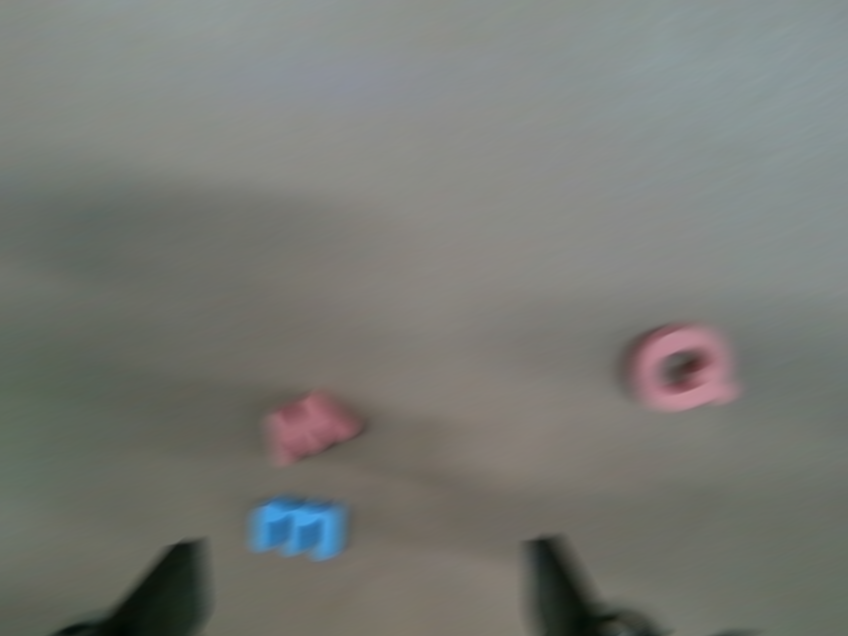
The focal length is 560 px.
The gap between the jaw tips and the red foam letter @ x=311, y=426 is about 75 mm.
